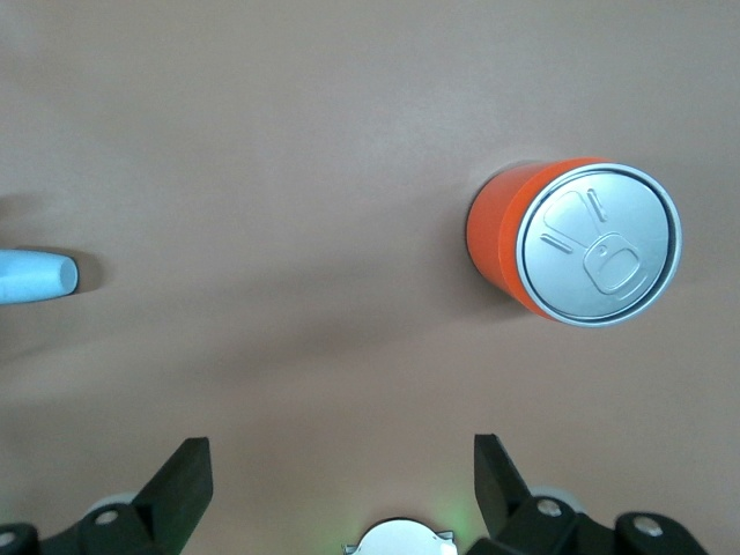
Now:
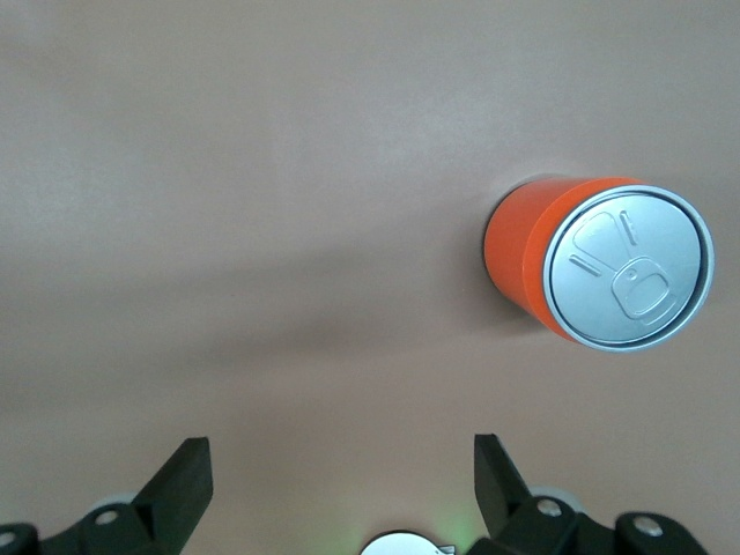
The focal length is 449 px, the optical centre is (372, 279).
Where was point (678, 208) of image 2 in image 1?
[643, 184]
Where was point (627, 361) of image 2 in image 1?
[613, 342]
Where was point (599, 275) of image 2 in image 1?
[571, 253]
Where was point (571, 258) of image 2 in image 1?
[543, 237]
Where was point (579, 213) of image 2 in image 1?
[548, 193]
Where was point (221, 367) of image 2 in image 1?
[216, 361]
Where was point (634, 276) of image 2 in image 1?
[604, 252]
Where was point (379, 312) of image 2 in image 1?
[368, 302]
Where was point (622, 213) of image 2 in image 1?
[589, 191]
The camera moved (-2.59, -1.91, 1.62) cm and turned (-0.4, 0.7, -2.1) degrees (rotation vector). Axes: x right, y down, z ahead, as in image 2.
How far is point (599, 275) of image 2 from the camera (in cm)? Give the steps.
Match in image 1: (571, 253)
Lens distortion: small
With the camera's turn undone = (571, 253) rotated by (0.4, -0.7, 2.1) degrees = (565, 257)
Disparity in x = 565 - 599 = -34 px
Pixels from centre = 565 - 372 = 193 px
Depth = (focal length * move right - pixels from centre * move ahead) / disparity = (449 * (-2.59) - 193 * 1.62) / (-34) = (-1162.91 - 312.66) / (-34) = -1475.57 / (-34) = 43.4 cm
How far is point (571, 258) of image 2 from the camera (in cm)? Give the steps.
Match in image 1: (543, 237)
Lens distortion: small
With the camera's turn undone = (543, 237) rotated by (0.4, -0.7, 2.1) degrees = (538, 240)
Disparity in x = 538 - 571 = -33 px
Pixels from centre = 538 - 372 = 166 px
Depth = (focal length * move right - pixels from centre * move ahead) / disparity = (449 * (-2.59) - 166 * 1.62) / (-33) = (-1162.91 - 268.92) / (-33) = -1431.83 / (-33) = 43.4 cm
